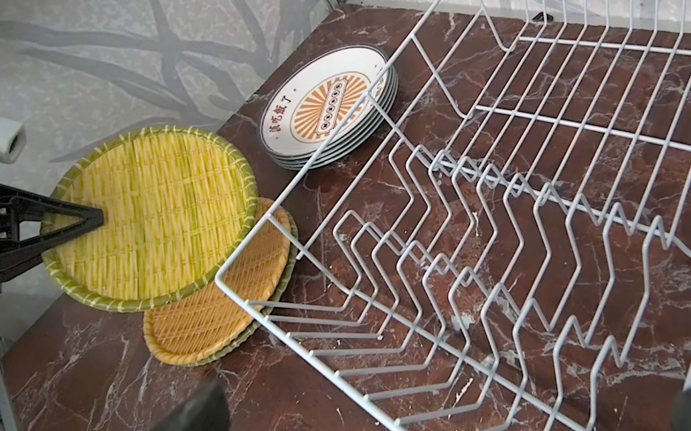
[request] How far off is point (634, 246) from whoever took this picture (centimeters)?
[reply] 33.2
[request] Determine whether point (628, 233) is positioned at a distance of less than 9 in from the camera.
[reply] no
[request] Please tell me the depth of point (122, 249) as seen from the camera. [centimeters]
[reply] 47.3
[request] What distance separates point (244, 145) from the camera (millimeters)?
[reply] 723
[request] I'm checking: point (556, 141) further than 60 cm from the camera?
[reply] no
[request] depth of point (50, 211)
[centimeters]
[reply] 46.8
